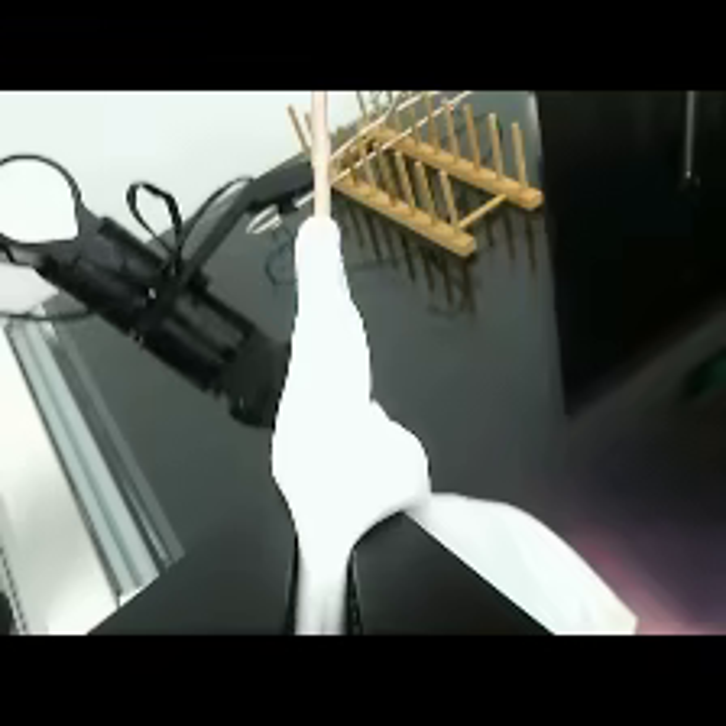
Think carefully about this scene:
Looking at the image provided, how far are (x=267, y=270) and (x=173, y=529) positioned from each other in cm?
37.3

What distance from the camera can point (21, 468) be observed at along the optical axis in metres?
0.81

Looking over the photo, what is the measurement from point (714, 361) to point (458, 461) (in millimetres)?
233

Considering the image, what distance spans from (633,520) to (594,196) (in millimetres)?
427

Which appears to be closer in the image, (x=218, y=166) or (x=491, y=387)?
(x=491, y=387)

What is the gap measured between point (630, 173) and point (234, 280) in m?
0.48

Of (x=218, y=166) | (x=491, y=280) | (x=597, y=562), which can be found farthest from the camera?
(x=218, y=166)

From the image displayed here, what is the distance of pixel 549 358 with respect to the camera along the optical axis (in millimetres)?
692

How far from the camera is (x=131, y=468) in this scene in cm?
76.1

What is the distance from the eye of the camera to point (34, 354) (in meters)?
0.96

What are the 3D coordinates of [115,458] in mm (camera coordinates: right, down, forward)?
(-209, 61, 779)

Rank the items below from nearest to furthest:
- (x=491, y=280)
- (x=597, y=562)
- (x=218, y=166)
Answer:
1. (x=597, y=562)
2. (x=491, y=280)
3. (x=218, y=166)

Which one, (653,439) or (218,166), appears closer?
(653,439)

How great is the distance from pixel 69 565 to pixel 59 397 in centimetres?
25.6

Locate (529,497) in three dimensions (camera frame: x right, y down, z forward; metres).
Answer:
(0.173, 0.078, 0.598)

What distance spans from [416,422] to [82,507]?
1.121 feet

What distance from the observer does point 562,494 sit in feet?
1.94

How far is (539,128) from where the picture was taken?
95.3cm

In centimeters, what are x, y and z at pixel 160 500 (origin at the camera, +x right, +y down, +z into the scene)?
(-14.9, 9.7, 71.9)

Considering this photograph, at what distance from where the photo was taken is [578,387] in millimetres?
659

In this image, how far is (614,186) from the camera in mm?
833

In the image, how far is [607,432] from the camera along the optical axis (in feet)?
2.03

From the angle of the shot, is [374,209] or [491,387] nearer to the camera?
[491,387]
